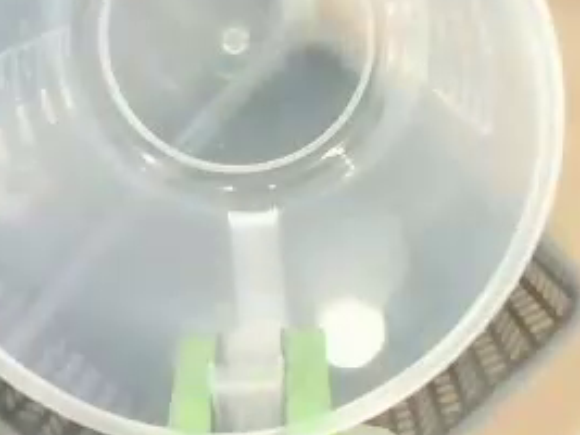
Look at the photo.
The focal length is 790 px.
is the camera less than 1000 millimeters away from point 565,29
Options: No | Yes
Yes
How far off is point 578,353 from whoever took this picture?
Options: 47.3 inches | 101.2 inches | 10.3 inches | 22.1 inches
22.1 inches
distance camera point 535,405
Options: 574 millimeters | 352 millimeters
574 millimeters
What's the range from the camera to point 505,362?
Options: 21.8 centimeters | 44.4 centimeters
44.4 centimeters
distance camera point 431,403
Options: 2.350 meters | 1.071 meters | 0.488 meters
0.488 meters
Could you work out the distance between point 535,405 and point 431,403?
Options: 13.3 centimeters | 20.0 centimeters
13.3 centimeters
